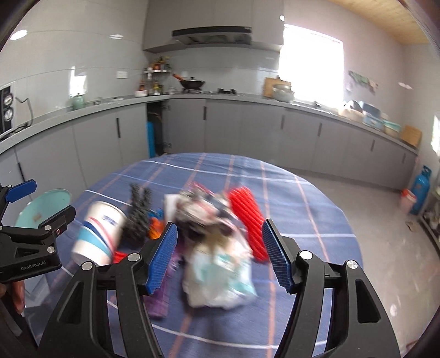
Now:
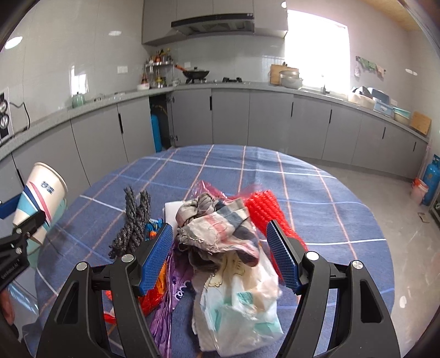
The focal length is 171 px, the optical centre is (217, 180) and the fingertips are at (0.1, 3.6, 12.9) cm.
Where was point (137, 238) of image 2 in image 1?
[144, 222]
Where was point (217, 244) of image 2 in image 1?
[206, 220]
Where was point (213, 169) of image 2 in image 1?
[204, 173]
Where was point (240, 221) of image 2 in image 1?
[223, 208]
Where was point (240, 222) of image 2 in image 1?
[224, 209]
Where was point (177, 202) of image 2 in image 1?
[175, 196]
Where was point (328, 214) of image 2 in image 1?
[302, 213]
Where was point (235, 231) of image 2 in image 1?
[220, 214]
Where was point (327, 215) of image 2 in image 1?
[300, 214]
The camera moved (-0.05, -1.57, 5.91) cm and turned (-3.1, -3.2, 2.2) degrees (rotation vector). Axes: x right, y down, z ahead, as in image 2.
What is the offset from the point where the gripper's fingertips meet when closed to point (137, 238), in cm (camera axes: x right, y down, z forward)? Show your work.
Same point in image 1: (144, 222)
Lens distortion: too large to triangulate
Depth ~ 17.1 cm
Right of the camera ~ -9.1 cm
Down from the camera ~ 6.6 cm
From the fingertips = (right, down, depth) - fingertips = (-9.1, 6.6, 17.1) - (0.1, 3.6, 12.9) = (-9.2, 3.0, 4.2) cm
Between the fingers? no
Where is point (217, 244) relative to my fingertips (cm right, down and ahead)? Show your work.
Same point in image 1: (206, 220)
Lens distortion: small
With the camera's turn undone = (206, 220) rotated by (3.1, 3.2, -2.2) degrees = (217, 210)
Parallax in y = 210 - 244 = -34 px
Pixels from centre = 210 - 180 = 30 px
Depth = (focal length * move down - pixels from centre * move ahead) / parallax = (171 * (-1.57) - 30 * 5.91) / (-34) = (-268.47 - 177.3) / (-34) = -445.77 / (-34) = 13.1 cm
Right of the camera ~ 0.0 cm
Down from the camera ~ 5.2 cm
From the fingertips = (right, down, depth) - fingertips = (0.0, 5.2, 13.1) - (0.1, 3.6, 12.9) = (-0.1, 1.6, 0.2) cm
Between the fingers? maybe
